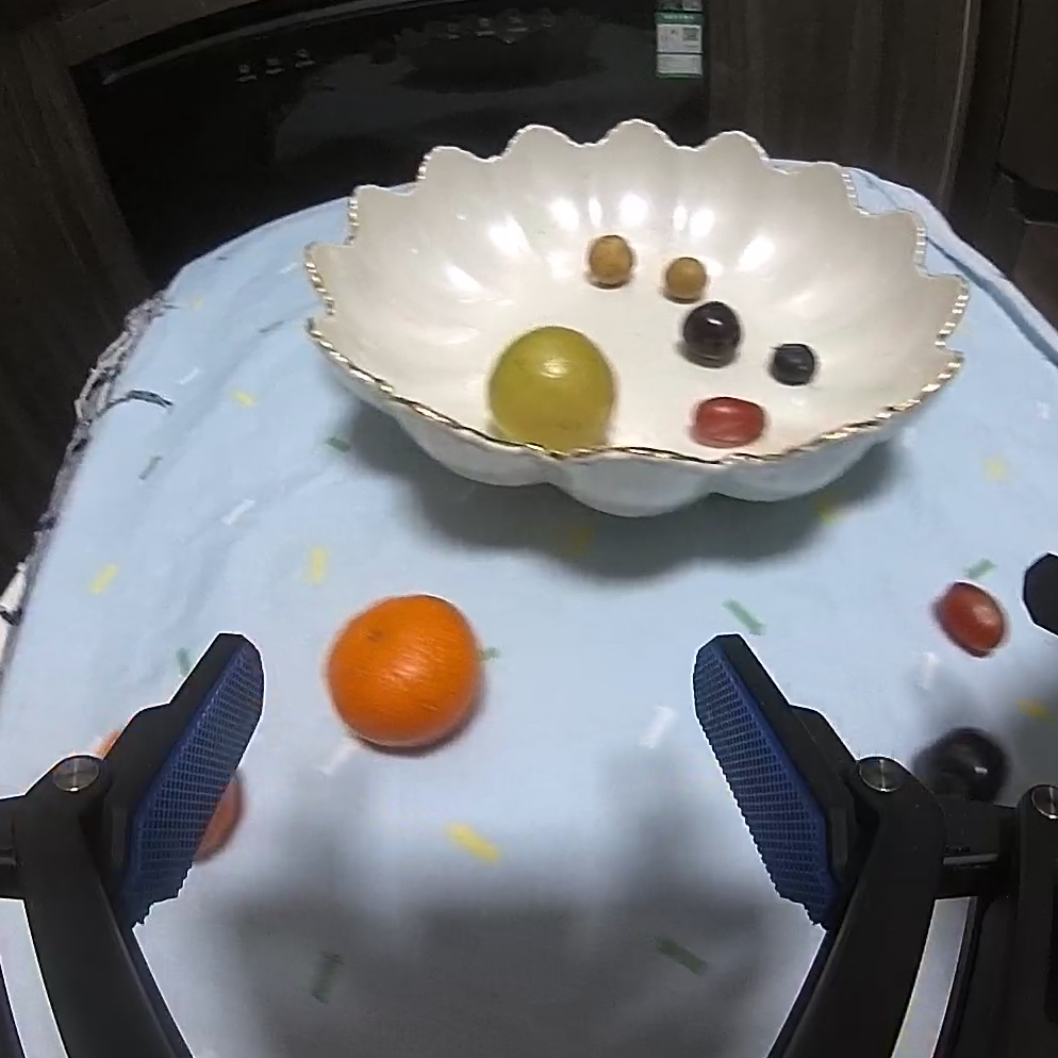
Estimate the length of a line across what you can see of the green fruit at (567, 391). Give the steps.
Actual span ≈ 4.4 cm
Opposite edges: (492, 372), (614, 403)
Apparent span = √((614 - 492)² + (403 - 372)²) = 126 px
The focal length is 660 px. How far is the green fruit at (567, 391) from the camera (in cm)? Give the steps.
Depth = focal length · actual span / apparent span = 660 · 4.4 / 126 = 23.0 cm
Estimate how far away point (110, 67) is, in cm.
44.0
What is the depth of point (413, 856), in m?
0.159
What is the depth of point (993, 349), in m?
0.272
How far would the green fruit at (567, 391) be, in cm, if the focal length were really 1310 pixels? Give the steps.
Depth = focal length · actual span / apparent span = 1310 · 4.4 / 126 = 45.7 cm
